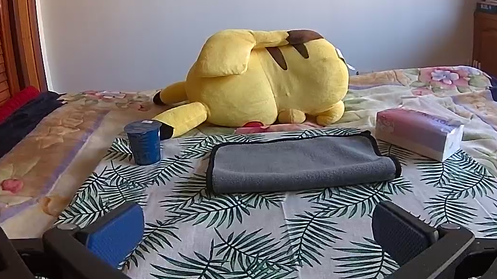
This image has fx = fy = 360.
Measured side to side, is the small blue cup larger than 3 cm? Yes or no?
Yes.
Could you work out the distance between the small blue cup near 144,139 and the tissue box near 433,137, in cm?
49.4
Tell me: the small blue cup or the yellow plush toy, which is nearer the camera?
small blue cup
